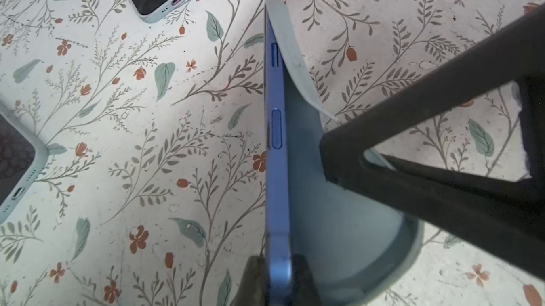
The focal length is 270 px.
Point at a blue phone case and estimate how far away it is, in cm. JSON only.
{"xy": [276, 216], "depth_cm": 7.9}
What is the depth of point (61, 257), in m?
0.207
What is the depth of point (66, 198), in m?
0.222
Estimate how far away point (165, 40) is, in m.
0.251
